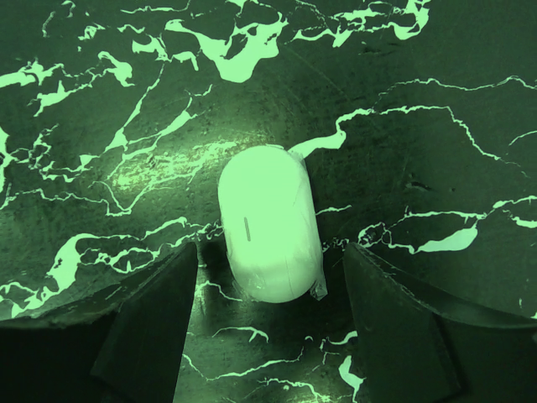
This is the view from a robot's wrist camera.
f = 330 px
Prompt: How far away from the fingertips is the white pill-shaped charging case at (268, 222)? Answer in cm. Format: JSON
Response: {"result_cm": 2.0}

